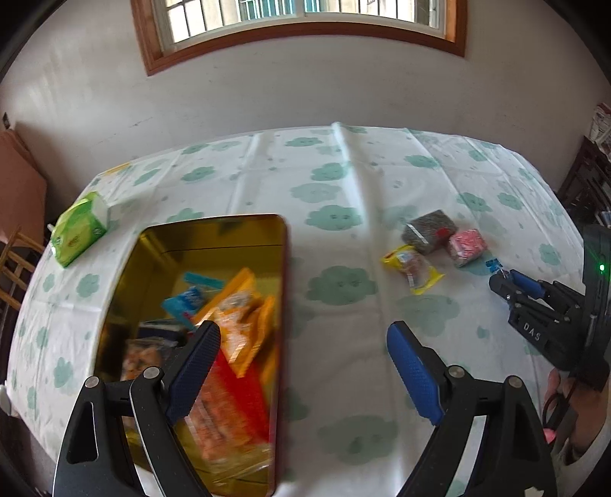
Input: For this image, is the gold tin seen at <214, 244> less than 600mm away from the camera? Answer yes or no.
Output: yes
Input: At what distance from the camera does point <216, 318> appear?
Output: 178mm
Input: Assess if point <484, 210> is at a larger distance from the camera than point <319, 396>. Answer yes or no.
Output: yes
